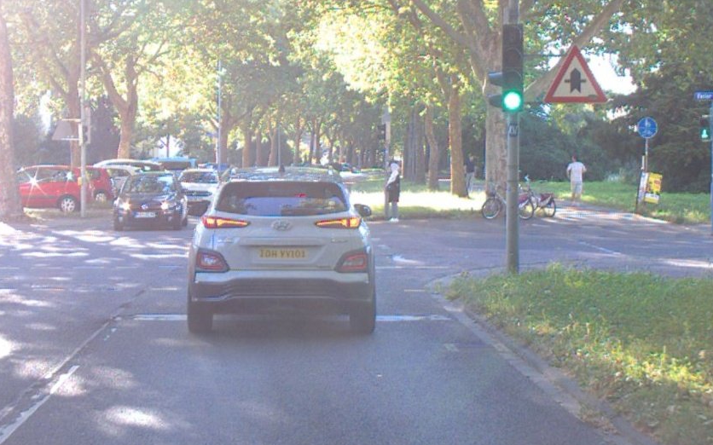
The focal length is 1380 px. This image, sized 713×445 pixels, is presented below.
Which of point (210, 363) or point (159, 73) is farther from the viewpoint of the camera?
point (159, 73)

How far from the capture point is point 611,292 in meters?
14.9

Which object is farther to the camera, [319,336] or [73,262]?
[73,262]

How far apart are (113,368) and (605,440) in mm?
4275

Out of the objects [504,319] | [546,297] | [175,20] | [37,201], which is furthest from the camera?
[175,20]

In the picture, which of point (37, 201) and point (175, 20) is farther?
point (175, 20)

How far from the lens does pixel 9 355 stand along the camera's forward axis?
1149 cm

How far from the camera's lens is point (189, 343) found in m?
12.4

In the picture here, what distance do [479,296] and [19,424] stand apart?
8233mm

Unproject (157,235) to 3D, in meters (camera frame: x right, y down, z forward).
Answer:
(-4.65, 0.29, 31.98)

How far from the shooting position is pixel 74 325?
13.9 m

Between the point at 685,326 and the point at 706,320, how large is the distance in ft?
2.49

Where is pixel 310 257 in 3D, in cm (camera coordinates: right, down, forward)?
(-42, 30, 1246)

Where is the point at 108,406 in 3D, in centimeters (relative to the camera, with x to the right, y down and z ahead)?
(-162, 114, 899)

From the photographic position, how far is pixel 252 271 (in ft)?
40.8

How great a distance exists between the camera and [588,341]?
11155 mm

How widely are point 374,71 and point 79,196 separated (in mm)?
20125

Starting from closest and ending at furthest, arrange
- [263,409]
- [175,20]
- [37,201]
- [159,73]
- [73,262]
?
1. [263,409]
2. [73,262]
3. [37,201]
4. [175,20]
5. [159,73]

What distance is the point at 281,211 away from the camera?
12.5 metres

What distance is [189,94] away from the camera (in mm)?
66202

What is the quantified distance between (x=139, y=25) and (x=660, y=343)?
49579 millimetres

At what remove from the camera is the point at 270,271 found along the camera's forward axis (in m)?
12.4

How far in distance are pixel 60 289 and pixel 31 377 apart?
7950mm
